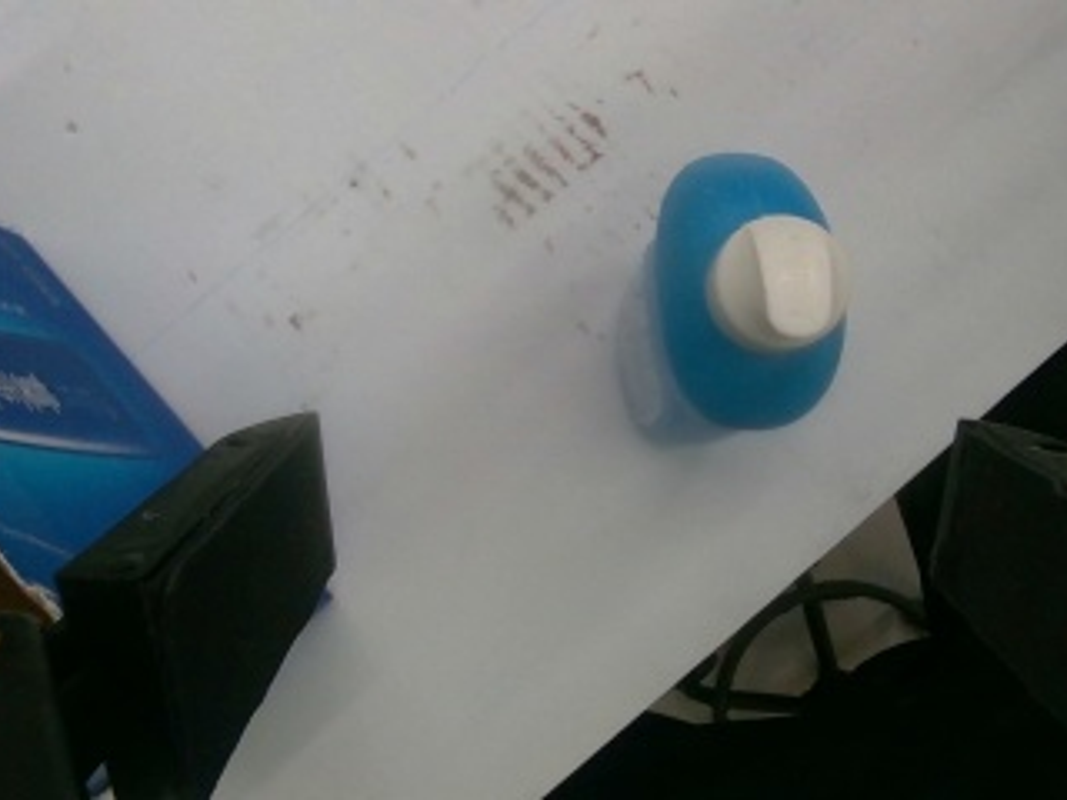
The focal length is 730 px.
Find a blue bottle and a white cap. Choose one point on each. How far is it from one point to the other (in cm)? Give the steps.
Blue bottle: at (731, 331), depth ≈ 17.6 cm
White cap: at (778, 261), depth ≈ 16.6 cm
Difference across the image ≈ 1.7 cm
Depth difference = 17.6 - 16.6 = 1.0 cm
Distance = √(difference across the image² + depth difference²) = √(1.7² + 1.0²) = 2.0 cm
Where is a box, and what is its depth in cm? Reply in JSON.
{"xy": [18, 438], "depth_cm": 23.5}
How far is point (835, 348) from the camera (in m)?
0.192
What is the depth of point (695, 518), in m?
0.357
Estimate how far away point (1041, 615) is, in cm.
7.8
